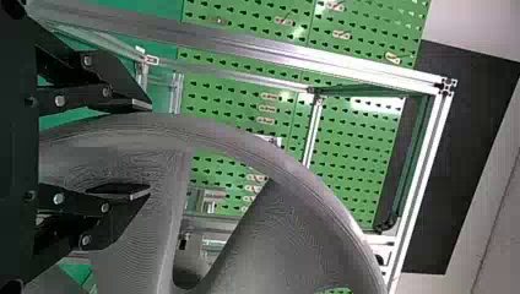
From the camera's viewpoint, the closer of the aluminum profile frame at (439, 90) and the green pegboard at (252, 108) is the aluminum profile frame.
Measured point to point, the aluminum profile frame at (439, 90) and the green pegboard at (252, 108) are eight hundred forty-five millimetres apart.
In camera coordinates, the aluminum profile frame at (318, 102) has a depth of six hundred fifty-five millimetres.
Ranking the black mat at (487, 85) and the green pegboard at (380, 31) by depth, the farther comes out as the black mat.
